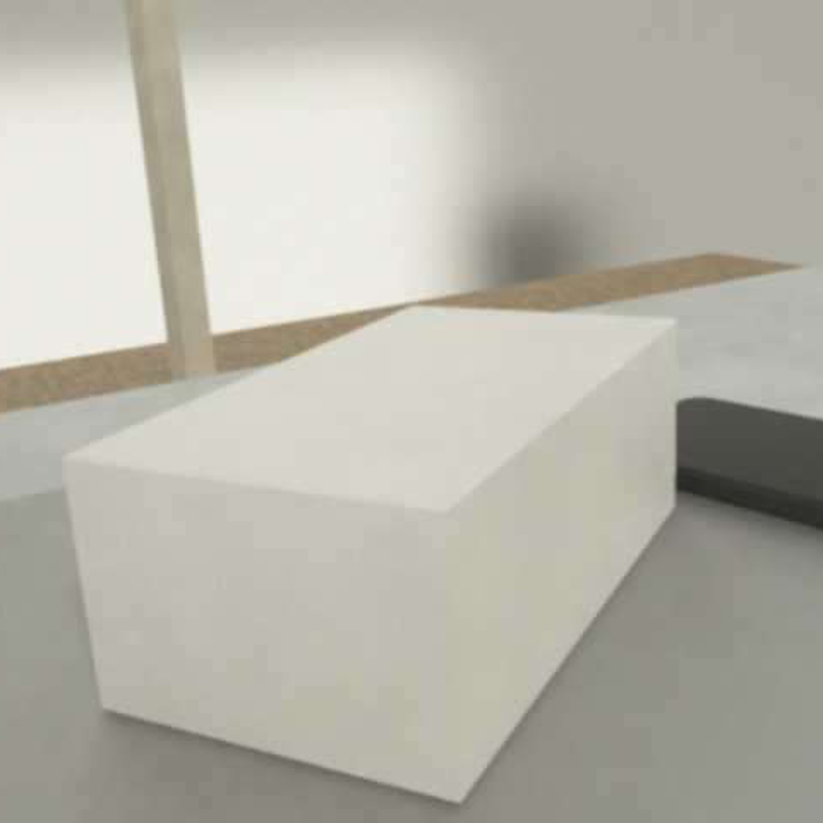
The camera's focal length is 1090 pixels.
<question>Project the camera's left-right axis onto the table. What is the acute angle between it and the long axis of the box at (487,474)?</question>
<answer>approximately 62 deg</answer>
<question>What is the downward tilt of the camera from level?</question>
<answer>approximately 17 deg</answer>
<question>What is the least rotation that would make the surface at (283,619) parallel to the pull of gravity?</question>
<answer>approximately 0 deg</answer>
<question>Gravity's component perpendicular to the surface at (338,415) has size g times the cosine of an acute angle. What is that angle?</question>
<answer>approximately 0 deg</answer>
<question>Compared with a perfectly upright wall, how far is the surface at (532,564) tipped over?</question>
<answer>approximately 0 deg</answer>
